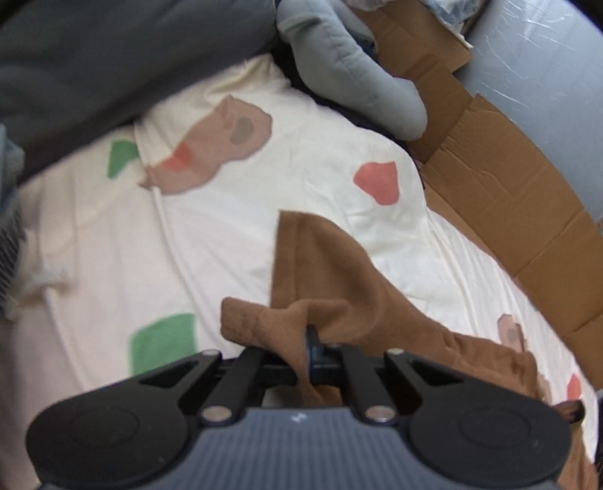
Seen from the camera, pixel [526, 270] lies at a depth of 39.6 cm.
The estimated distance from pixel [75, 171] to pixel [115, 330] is 16.9 cm.
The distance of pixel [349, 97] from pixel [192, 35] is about 20.0 cm.
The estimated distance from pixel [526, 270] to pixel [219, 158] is 53.6 cm.
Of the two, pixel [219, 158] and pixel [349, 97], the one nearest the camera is pixel [219, 158].
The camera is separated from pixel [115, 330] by 14.9 cm.
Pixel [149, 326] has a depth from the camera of 15.9 cm.
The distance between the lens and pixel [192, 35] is 20.8 cm.
